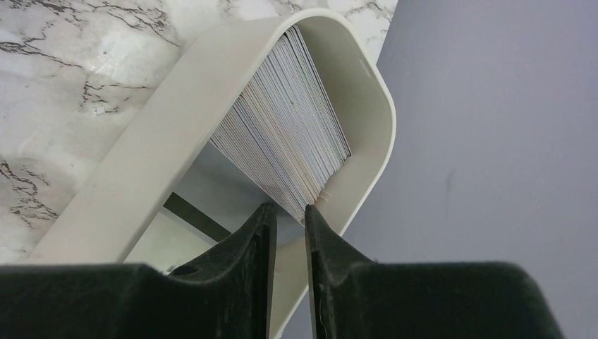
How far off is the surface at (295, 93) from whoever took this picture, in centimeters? 15.0 cm
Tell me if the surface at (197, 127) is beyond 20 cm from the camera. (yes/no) no
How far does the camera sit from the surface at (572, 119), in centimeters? 19.5 cm
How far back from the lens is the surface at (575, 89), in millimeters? 195 mm
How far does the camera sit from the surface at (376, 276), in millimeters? 33 mm
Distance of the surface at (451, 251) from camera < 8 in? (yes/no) no
